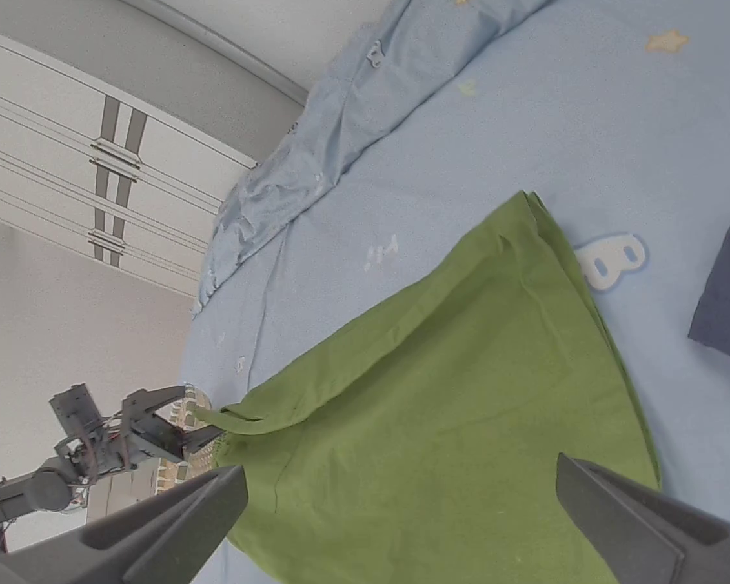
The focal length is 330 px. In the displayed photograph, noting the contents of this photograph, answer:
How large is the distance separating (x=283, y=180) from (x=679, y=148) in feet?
2.090

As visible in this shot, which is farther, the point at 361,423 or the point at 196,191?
the point at 196,191

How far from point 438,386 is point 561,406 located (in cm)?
8.5

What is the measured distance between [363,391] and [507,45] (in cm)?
41.4

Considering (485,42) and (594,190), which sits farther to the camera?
(485,42)

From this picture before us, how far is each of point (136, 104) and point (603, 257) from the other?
1451mm

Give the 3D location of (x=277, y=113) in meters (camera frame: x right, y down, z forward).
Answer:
(-0.403, -0.801, 1.394)

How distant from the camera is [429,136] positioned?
377 millimetres

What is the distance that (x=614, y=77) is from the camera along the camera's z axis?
0.195 metres

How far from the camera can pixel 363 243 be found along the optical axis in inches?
15.78

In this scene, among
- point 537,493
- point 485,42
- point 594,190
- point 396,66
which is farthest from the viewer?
point 396,66

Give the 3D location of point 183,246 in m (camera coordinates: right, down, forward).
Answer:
(-1.054, -0.265, 1.821)

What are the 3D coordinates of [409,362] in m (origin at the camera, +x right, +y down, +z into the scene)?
(0.033, 0.052, 0.244)

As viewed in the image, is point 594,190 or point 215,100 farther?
point 215,100

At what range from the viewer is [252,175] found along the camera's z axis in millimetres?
1078

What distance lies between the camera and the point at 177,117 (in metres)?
1.075

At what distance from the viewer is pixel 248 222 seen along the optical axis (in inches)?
32.10

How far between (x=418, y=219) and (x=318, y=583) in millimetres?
333

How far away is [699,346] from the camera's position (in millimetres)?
113

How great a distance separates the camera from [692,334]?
11.0 cm

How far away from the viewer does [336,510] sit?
9.38 inches

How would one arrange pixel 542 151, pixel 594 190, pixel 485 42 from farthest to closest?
pixel 485 42 > pixel 542 151 > pixel 594 190

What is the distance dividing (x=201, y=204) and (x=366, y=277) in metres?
1.420
